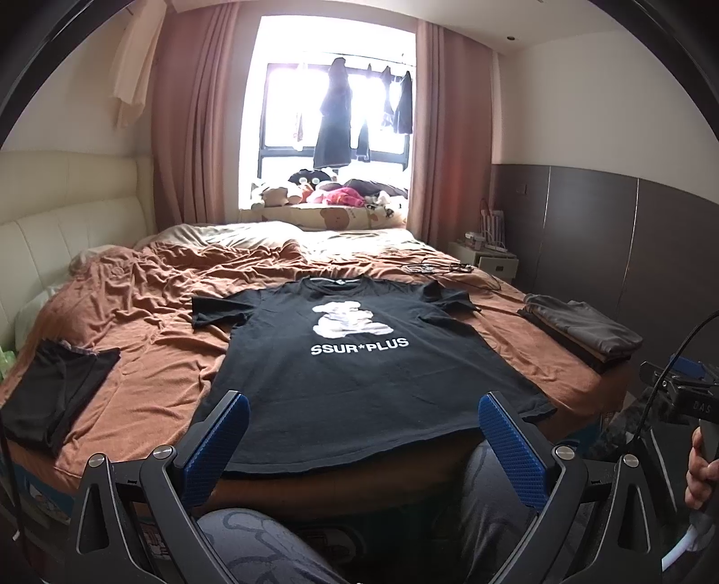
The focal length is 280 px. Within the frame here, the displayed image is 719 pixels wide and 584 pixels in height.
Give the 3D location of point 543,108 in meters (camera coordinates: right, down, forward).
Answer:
(1.297, -1.465, 1.253)

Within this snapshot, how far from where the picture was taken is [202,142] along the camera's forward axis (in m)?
1.342

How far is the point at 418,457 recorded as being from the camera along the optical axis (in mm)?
310

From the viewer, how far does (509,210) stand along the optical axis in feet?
5.950

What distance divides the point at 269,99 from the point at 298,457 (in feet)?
9.339

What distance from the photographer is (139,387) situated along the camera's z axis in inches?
14.53

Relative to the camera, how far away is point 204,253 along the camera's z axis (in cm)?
100.7

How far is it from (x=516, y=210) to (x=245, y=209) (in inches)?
76.94

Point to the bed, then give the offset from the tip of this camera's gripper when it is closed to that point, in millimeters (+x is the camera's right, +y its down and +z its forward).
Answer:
(148, 351), offset (-469, 51, 345)

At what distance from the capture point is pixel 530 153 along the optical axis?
4.926ft

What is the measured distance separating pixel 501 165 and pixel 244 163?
1975mm

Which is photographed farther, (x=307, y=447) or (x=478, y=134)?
(x=478, y=134)

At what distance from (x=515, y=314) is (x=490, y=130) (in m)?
1.899

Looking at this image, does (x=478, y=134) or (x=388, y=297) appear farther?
(x=478, y=134)

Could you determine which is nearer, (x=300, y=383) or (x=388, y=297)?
(x=300, y=383)

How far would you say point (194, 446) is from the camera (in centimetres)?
7.2

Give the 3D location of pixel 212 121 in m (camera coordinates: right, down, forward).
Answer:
(-0.968, -1.232, 1.287)

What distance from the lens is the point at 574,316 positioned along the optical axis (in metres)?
0.607
